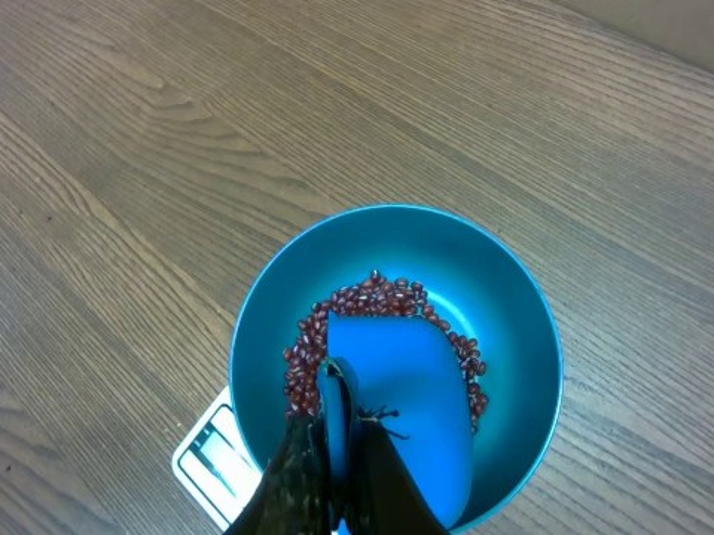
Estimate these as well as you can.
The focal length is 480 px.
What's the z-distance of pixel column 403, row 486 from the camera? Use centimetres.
6.5 cm

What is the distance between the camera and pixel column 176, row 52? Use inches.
18.2 in

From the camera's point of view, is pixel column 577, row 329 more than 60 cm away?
No

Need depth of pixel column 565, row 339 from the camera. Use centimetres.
32.7 cm

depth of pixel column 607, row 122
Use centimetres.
36.7 cm

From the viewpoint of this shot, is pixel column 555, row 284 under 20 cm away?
No

